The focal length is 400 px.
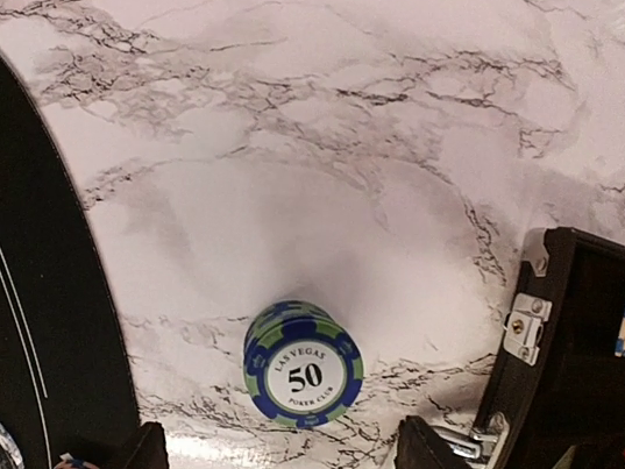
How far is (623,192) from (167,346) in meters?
0.249

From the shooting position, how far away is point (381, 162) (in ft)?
0.532

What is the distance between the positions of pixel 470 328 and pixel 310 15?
15.5 cm

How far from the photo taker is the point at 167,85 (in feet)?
0.491

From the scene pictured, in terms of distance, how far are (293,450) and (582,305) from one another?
144mm

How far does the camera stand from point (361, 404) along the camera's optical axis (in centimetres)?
16.7

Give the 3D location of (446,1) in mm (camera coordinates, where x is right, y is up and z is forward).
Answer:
(65, 110, 162)

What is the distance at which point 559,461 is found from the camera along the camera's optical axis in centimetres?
17.5

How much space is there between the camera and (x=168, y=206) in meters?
0.153

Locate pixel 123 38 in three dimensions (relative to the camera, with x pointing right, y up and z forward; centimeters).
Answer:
(-8.0, 8.5, 14.6)

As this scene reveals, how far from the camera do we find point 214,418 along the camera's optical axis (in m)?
0.160

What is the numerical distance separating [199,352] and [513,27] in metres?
0.214

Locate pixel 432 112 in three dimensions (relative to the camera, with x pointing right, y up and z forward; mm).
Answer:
(52, 53, 164)

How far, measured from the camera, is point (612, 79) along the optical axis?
0.581 ft

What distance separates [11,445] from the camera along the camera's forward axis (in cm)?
14.2

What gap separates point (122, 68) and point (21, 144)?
0.187ft

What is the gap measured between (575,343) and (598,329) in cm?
1.7

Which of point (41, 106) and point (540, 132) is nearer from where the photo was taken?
point (41, 106)

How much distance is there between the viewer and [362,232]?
16.3 cm
